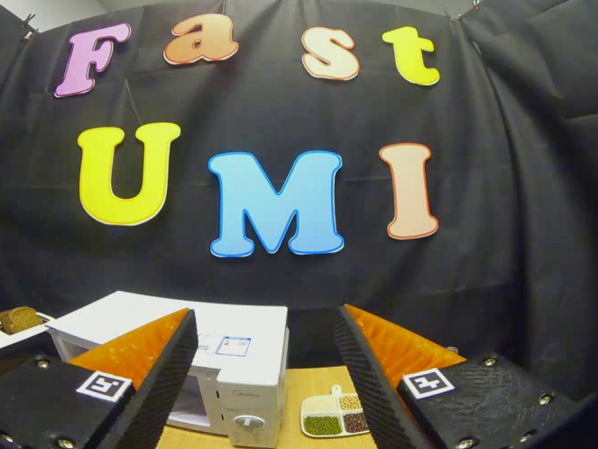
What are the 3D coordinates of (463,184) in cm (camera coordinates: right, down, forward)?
(49.0, -11.6, 74.7)

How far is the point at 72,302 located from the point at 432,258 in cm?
107.7

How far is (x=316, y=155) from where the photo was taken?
728 mm

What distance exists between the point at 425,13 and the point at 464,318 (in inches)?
48.41

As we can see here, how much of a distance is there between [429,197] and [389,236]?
173 mm

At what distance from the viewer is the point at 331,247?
2.437ft

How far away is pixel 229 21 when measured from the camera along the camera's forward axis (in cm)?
67.6

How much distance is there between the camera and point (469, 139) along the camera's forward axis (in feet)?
2.43

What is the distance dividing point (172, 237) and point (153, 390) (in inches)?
26.90

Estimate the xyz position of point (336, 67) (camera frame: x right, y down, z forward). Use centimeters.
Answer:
(12.6, -51.6, 72.6)

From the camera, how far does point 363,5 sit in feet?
2.39

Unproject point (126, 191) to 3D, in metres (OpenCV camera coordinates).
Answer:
(-0.462, -0.089, 0.670)

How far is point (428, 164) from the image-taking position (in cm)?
75.0

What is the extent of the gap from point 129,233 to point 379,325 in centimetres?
73.8

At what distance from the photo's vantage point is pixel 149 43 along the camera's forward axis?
64.7 cm

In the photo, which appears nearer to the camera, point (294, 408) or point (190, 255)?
point (294, 408)

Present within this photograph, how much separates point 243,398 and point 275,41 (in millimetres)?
969

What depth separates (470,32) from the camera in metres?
0.69

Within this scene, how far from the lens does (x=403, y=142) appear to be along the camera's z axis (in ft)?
2.44

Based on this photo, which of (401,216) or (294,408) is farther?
(401,216)

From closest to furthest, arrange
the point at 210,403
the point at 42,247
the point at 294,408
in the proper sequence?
the point at 210,403 → the point at 294,408 → the point at 42,247

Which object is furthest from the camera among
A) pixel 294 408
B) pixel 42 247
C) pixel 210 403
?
pixel 42 247

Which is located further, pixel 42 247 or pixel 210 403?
pixel 42 247
